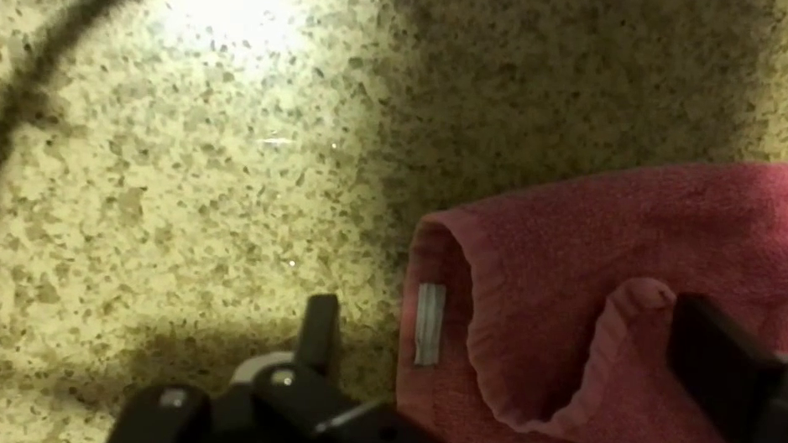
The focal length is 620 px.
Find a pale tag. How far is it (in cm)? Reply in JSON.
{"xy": [430, 324], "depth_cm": 21.6}
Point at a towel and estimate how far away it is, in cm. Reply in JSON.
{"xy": [701, 216], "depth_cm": 22.6}
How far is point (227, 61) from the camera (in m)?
0.20
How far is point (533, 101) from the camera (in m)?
0.22
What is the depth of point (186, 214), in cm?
19.9
